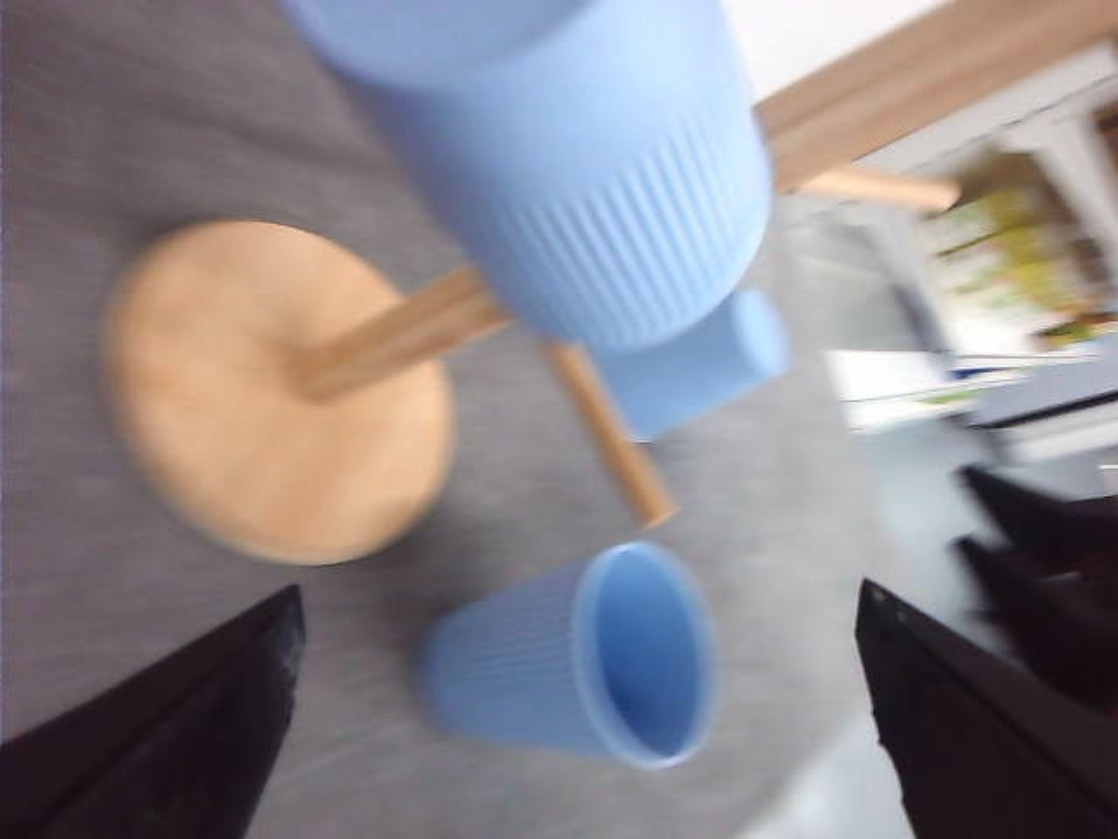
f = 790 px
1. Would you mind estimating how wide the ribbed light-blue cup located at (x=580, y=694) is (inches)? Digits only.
2.7
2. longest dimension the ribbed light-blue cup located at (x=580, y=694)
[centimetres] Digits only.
12.0
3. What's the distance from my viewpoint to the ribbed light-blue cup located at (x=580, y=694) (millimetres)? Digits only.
267
